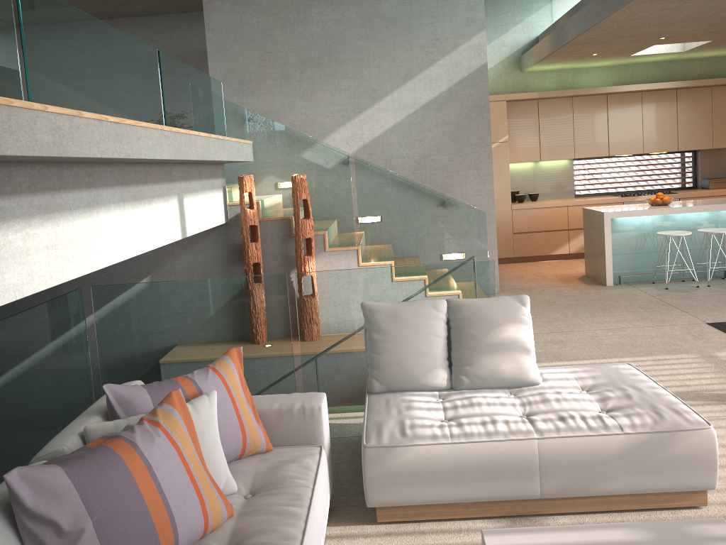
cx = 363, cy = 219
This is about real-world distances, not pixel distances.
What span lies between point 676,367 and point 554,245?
198 inches

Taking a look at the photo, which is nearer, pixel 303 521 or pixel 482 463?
pixel 303 521

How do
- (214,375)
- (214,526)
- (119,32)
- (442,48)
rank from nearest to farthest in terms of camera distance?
(214,526) → (214,375) → (119,32) → (442,48)

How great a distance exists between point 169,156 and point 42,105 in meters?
1.38

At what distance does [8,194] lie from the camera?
8.51ft

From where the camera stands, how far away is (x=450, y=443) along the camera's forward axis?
9.24 feet

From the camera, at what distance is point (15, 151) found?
7.10 feet

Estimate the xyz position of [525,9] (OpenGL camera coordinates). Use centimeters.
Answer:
(257, 332, -989)

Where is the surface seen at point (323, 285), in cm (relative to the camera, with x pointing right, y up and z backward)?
(-26, -44, -417)

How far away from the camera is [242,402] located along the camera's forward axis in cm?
278

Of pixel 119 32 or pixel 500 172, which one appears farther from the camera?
pixel 500 172

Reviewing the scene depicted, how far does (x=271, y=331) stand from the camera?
421cm

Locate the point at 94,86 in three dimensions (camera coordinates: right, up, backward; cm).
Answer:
(-140, 69, -327)

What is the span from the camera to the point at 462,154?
7.48m

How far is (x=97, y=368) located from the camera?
6391mm

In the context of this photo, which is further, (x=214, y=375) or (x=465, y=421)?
(x=465, y=421)

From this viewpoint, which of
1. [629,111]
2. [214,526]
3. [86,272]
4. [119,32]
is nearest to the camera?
[214,526]

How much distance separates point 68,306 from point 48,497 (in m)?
2.42

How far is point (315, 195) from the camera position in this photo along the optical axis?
6.25 m

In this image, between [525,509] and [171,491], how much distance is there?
5.42 feet

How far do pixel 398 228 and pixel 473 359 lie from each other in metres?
2.92

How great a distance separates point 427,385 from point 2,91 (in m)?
2.47

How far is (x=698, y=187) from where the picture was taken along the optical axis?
33.2ft
